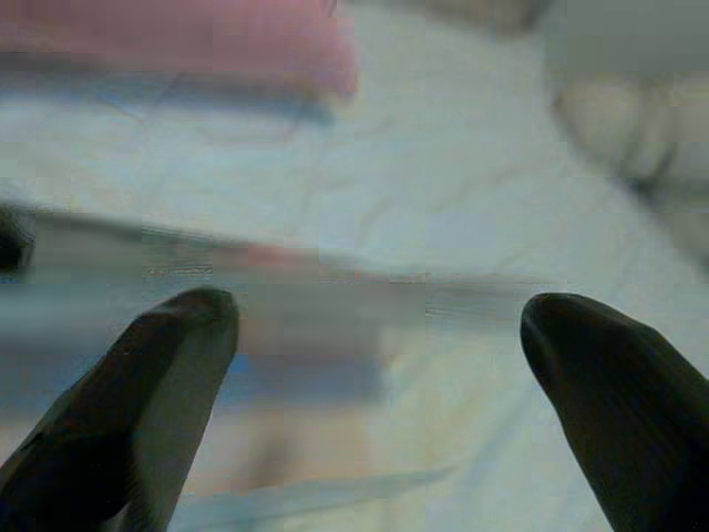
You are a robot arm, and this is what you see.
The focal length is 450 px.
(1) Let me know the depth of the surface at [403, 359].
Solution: I'd say 30.5 cm.
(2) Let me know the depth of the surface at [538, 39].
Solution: I'd say 93.6 cm.
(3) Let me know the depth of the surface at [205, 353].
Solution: I'd say 8.1 cm.
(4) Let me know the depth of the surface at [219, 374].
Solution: I'd say 9.3 cm.
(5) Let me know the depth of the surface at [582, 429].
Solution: I'd say 8.1 cm.
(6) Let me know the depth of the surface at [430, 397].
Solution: I'd say 30.3 cm.
